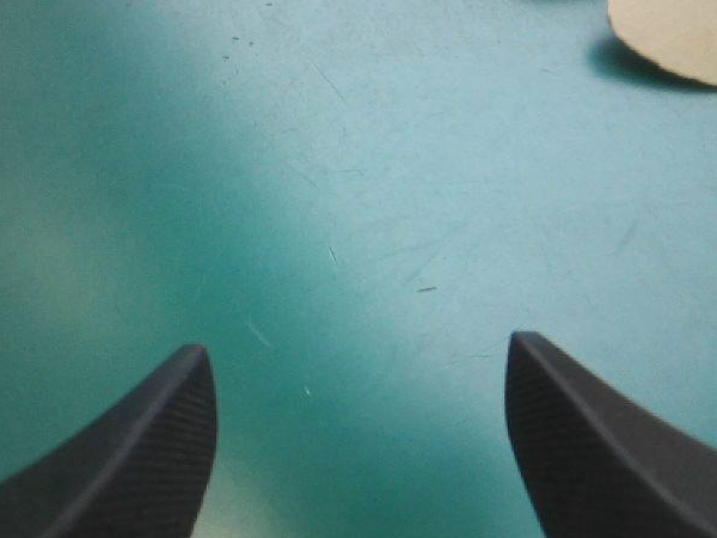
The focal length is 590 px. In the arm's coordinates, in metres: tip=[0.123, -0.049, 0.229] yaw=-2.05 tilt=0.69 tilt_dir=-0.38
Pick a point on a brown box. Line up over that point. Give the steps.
Brown box: at (679, 23)
Going straight down, the gripper lands at: (386, 406)
Gap right in the picture ≈ 0.161 m
Gap up in the picture ≈ 0.186 m
Picture right, in the arm's axes = (cos(yaw), sin(yaw)) = (cos(-2.05), sin(-2.05)) = (-0.461, -0.887)
Picture up, in the arm's axes = (-sin(yaw), cos(yaw)) = (0.887, -0.461)
Move = gap right · picture right + gap up · picture up = 0.161 · (-0.461, -0.887) + 0.186 · (0.887, -0.461) = (0.091, -0.229) m
Goal = tip + move = (0.123, -0.049) + (0.091, -0.229) = (0.214, -0.278) m
Distance to move = √(0.091² + (-0.229)²) = 0.246 m
Lined up before moving (within 0.02 m)? 0.246 ≥ 0.02, so no
